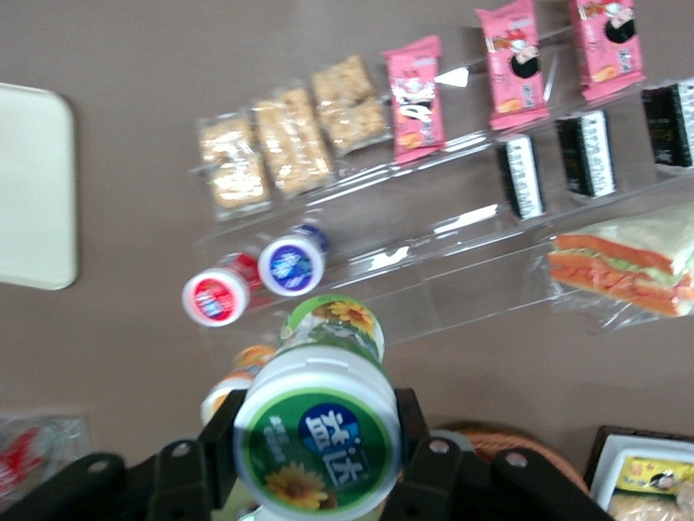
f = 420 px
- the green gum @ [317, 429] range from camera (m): 0.126
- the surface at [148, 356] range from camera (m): 0.612
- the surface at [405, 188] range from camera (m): 0.522
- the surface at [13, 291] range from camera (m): 0.600
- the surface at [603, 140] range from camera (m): 0.361
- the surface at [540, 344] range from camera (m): 0.565
